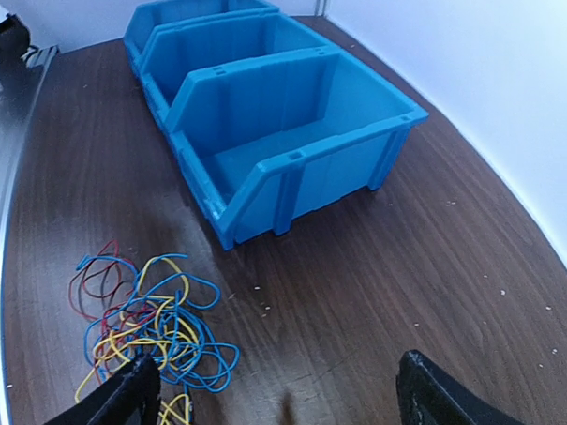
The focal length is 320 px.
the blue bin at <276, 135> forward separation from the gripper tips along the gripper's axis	361 millimetres.
